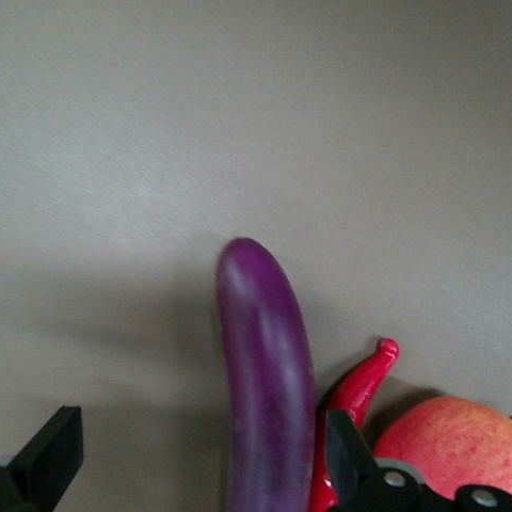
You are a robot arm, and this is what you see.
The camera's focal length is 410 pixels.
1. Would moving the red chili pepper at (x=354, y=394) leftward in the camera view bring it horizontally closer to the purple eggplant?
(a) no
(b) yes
(b) yes
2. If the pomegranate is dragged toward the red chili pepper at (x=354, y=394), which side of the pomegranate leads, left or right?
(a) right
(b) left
(b) left
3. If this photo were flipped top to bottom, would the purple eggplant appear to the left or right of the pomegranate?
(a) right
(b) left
(b) left
